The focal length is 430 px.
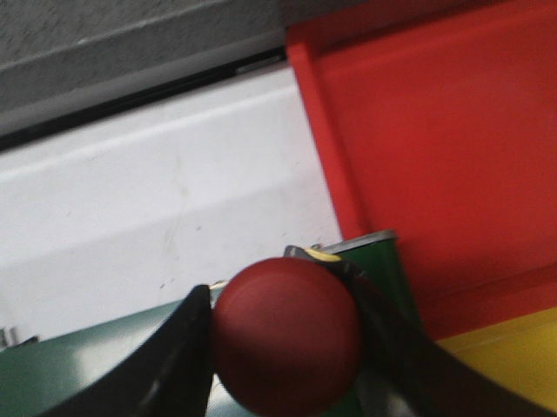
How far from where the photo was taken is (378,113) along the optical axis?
334 mm

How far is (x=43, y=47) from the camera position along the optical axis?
0.278m

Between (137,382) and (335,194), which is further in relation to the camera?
(335,194)

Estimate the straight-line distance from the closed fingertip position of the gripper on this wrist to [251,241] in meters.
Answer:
0.201

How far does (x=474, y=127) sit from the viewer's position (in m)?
0.321

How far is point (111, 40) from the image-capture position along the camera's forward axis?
27.7 centimetres

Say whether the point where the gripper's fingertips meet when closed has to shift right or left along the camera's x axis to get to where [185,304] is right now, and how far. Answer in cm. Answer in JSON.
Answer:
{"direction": "left", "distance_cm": 2.4}

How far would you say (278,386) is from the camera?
8.6 centimetres

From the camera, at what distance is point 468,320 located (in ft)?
0.832

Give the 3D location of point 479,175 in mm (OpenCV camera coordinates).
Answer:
(145, -16, 309)

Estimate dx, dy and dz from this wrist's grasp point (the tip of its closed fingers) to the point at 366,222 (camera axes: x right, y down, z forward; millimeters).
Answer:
(61, -15, 184)

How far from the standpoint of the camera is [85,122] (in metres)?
0.370

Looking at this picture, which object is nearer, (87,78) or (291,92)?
(87,78)

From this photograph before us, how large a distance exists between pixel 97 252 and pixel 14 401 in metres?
0.117

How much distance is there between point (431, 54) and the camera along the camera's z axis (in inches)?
13.53

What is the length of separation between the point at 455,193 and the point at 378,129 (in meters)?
0.074

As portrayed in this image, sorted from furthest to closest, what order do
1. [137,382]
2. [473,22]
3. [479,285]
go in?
[473,22] > [479,285] > [137,382]

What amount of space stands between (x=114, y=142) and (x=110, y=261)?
10.1cm

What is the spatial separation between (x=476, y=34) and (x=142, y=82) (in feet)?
0.889

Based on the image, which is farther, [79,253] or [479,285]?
[79,253]

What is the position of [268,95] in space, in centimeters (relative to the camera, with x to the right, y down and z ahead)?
(-0.6, -8.5, 35.3)

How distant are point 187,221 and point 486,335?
215 mm

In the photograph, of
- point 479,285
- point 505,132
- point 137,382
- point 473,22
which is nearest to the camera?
point 137,382

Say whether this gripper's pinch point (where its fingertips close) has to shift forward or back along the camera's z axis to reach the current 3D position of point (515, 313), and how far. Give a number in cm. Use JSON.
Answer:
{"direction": "forward", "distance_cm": 13.5}

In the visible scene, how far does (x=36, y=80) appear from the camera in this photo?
0.292 meters

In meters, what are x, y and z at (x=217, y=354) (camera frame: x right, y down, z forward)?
(-0.013, 0.033, 0.092)
